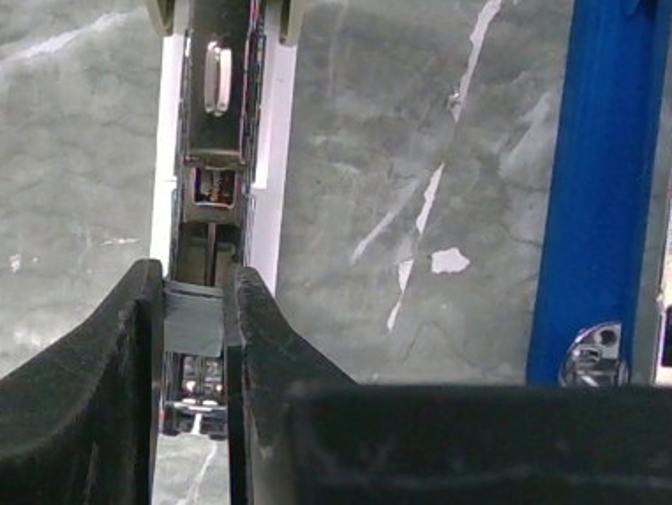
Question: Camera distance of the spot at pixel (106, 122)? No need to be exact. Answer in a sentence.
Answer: In camera coordinates, the spot at pixel (106, 122) has a depth of 18 centimetres.

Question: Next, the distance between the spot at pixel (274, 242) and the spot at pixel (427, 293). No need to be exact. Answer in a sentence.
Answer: In the real scene, the spot at pixel (274, 242) and the spot at pixel (427, 293) are separated by 4 centimetres, point to point.

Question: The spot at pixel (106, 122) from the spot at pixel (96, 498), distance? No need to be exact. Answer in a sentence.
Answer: Measured in 3D, the distance from the spot at pixel (106, 122) to the spot at pixel (96, 498) is 12 centimetres.

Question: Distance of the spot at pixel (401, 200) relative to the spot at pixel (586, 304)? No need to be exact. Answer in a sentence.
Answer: A string stretched from the spot at pixel (586, 304) to the spot at pixel (401, 200) would measure 5 centimetres.

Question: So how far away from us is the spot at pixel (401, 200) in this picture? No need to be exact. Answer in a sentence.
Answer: By my estimate, the spot at pixel (401, 200) is 19 centimetres from the camera.

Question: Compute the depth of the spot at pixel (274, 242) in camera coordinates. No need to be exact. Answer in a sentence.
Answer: The depth of the spot at pixel (274, 242) is 18 centimetres.

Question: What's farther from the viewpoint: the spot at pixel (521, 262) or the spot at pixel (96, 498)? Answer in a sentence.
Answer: Of the spot at pixel (521, 262) and the spot at pixel (96, 498), the more distant from the viewpoint is the spot at pixel (521, 262).

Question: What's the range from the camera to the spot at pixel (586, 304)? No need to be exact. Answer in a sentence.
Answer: The spot at pixel (586, 304) sits 19 centimetres from the camera.

